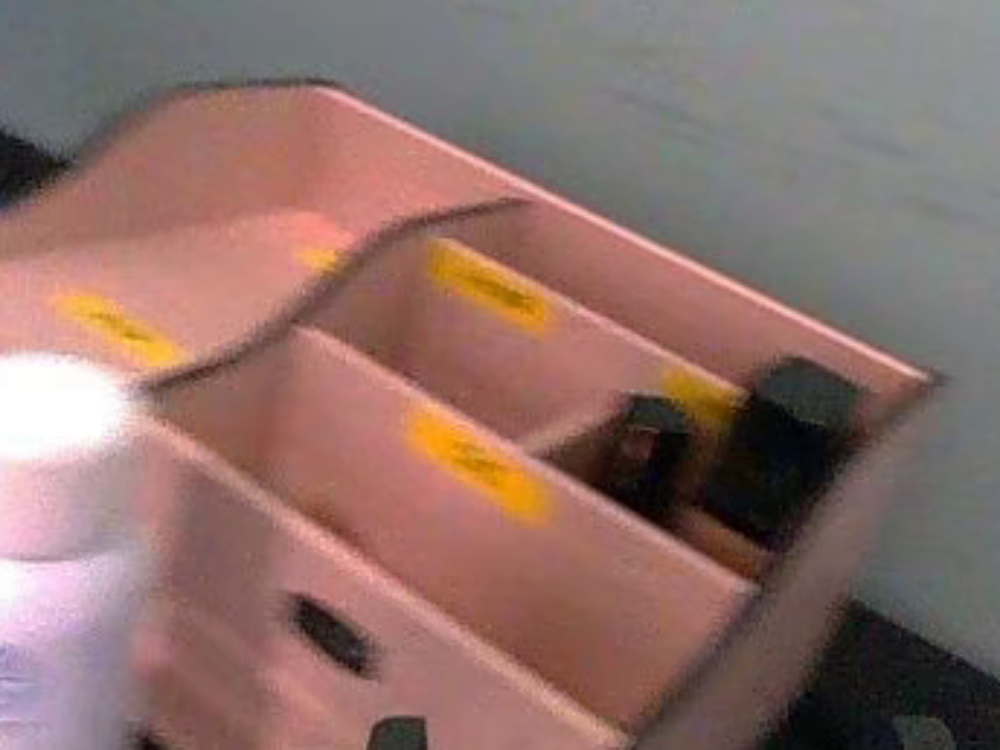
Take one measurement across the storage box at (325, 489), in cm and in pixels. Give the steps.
Physical size: about 21.9 cm
Opposite edges: (146, 707), (564, 200)
Size in the image = sqrt((564 - 146)^2 + (707 - 200)^2) = 657 px
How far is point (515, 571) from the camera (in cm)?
32.4
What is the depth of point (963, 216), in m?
0.441
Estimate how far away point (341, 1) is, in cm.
55.0
